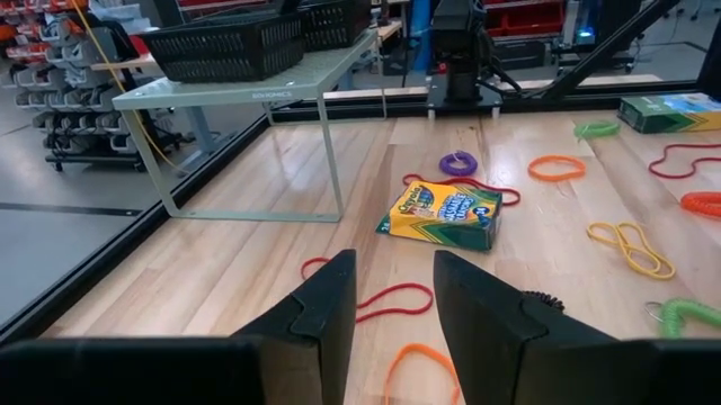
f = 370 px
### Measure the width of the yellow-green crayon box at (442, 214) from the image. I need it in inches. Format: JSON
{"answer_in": 4.0}

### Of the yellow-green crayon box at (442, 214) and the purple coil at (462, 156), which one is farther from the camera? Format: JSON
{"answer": "purple coil"}

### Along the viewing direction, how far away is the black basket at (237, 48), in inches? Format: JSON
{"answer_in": 13.7}

